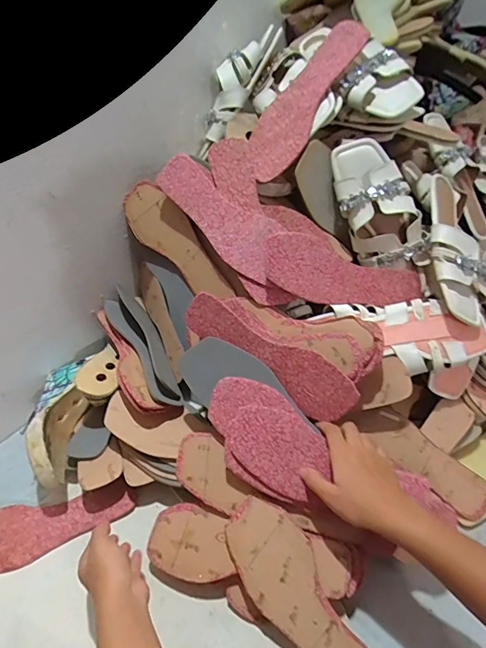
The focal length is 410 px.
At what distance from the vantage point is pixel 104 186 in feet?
2.03

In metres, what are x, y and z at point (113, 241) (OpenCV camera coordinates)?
(-0.216, -0.138, 0.677)

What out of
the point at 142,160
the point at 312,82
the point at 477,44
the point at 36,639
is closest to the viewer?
the point at 36,639

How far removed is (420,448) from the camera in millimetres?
562

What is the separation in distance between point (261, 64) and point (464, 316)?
0.49m

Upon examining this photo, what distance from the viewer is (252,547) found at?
1.558 feet

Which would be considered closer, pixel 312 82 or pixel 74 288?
pixel 312 82

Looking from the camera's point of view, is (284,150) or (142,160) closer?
(284,150)

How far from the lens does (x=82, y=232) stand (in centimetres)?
62.2

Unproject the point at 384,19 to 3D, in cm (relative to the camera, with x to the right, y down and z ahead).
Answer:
(23.0, -49.5, 66.4)

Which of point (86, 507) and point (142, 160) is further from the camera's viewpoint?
point (142, 160)

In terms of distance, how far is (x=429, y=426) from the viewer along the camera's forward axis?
1.938 feet

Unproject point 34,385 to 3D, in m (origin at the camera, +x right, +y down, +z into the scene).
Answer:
(-0.341, 0.100, 0.665)

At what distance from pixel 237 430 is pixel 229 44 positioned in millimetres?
621

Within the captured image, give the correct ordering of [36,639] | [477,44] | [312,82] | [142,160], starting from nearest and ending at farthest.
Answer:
[36,639]
[312,82]
[142,160]
[477,44]

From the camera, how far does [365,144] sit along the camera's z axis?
56.3cm

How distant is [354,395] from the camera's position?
0.49 metres

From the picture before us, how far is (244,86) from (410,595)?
0.75m

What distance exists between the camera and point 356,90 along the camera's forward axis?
56.5 centimetres

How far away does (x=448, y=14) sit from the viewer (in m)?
0.94

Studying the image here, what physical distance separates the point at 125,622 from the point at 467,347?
1.691ft

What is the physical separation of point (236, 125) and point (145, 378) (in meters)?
0.40

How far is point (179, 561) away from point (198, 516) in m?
0.05
